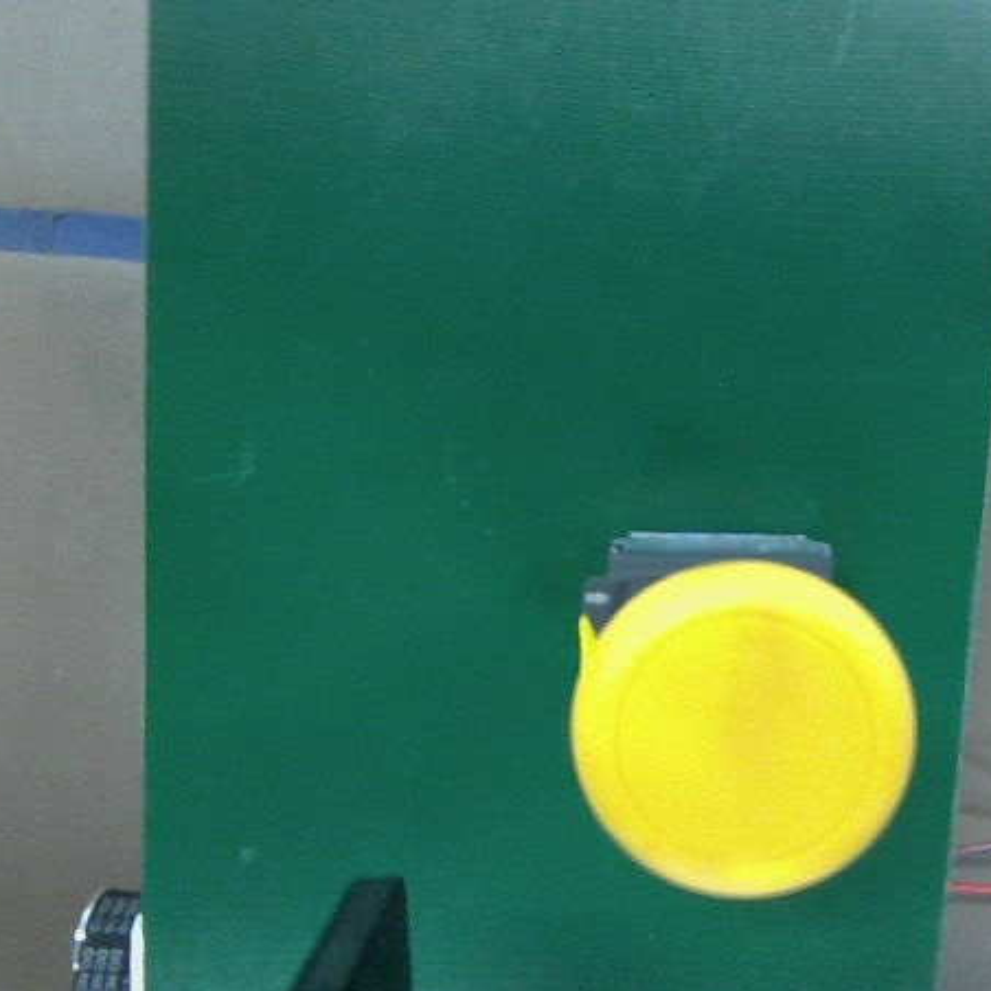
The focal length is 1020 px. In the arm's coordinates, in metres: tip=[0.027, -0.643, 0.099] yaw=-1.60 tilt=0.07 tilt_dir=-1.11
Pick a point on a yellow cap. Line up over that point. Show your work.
Yellow cap: at (742, 724)
Where the gripper would land: (692, 829)
Error right in the image ≈ 0.002 m
Error up in the image ≈ 0.032 m
Image right, in the arm's axes = (cos(yaw), sin(yaw)) = (cos(-1.60), sin(-1.60)) = (-0.029, -1.000)
Image up, in the arm's axes = (-sin(yaw), cos(yaw)) = (1.000, -0.029)
Move = error right × image right + error up × image up = 0.002 × (-0.029, -1.000) + 0.032 × (1.000, -0.029) = (0.032, -0.003) m
Target = tip + move = (0.027, -0.643) + (0.032, -0.003) = (0.059, -0.646) m
Length of the move = √(0.032² + (-0.003)²) = 0.032 m
Lined up before the move (within 0.02 m)? 0.032 ≥ 0.02, so no
